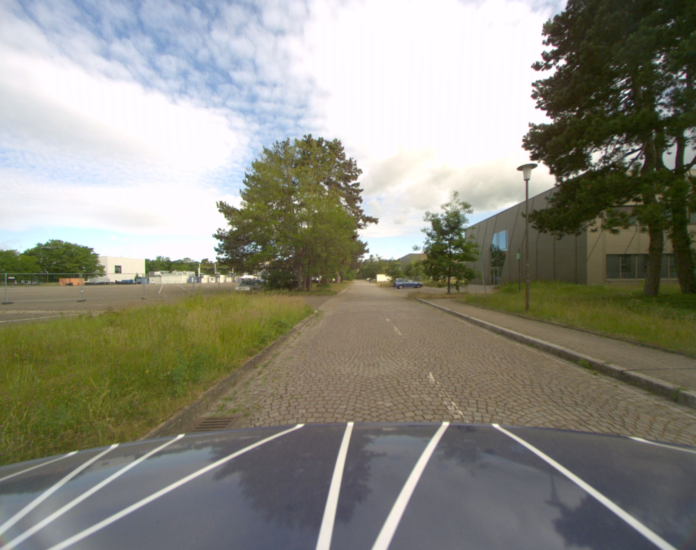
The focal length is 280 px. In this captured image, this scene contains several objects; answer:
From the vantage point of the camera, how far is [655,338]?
6097mm

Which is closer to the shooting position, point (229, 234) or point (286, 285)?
point (286, 285)

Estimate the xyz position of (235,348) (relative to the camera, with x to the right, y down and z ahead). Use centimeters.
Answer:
(-235, 154, 590)

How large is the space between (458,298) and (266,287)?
17343 millimetres

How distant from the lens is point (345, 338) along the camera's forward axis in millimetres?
7808

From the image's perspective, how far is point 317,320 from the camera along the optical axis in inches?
469

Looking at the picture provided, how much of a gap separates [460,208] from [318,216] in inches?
447

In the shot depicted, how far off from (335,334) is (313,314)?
169 inches

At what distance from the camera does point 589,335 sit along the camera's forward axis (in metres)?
6.98

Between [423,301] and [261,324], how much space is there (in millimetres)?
12904

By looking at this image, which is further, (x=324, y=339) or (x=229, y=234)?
(x=229, y=234)

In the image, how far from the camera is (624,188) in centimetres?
978

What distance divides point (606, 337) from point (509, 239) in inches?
1314

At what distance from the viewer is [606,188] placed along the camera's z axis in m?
10.4

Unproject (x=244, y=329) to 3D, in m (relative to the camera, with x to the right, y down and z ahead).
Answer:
(-2.39, 1.27, 6.52)

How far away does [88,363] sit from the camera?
4.70m

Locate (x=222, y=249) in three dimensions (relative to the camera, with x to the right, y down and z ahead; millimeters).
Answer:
(-14735, -2933, 33393)

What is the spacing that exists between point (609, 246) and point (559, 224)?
51.9ft

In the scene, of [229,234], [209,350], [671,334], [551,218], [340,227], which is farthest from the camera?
[229,234]

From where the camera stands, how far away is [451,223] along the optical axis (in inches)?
826

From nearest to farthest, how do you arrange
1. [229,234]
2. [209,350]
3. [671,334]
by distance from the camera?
1. [209,350]
2. [671,334]
3. [229,234]

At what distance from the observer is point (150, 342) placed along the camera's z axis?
17.3 feet

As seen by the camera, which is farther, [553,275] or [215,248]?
[215,248]
